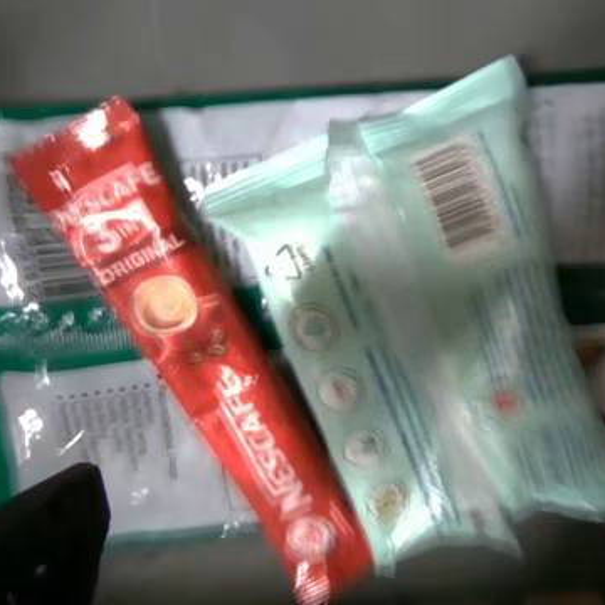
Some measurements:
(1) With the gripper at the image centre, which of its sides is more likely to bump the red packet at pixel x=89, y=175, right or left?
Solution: left
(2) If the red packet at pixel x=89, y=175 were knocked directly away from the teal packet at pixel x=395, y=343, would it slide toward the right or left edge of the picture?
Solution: left
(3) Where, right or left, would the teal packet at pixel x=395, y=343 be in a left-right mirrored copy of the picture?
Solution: left
